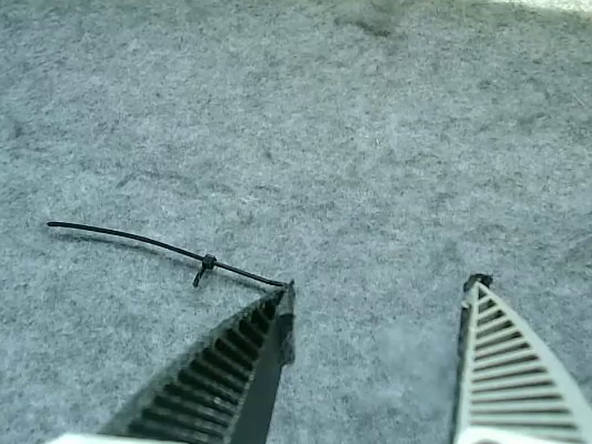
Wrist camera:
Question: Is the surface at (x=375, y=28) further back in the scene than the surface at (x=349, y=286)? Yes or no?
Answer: Yes

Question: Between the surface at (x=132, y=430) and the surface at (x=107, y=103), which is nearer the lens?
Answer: The surface at (x=132, y=430)

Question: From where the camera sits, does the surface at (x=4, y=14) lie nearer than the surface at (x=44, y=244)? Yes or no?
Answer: No

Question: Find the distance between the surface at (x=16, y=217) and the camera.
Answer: ~9.1 inches

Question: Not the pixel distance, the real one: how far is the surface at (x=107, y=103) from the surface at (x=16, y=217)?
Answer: ~2.8 inches

